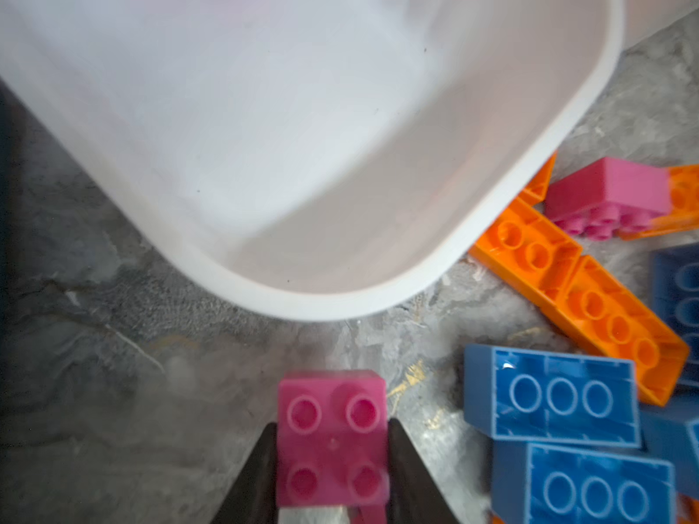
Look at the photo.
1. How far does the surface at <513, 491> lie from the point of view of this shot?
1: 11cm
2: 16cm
1
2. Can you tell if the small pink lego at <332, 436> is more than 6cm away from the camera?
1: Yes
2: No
1
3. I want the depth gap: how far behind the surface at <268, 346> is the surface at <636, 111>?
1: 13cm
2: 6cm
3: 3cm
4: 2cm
2
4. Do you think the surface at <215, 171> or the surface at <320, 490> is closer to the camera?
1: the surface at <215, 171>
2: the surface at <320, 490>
2
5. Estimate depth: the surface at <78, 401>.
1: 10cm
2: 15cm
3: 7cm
1
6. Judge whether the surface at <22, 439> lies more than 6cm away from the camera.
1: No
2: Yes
2
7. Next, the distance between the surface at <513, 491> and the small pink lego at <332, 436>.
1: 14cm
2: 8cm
2
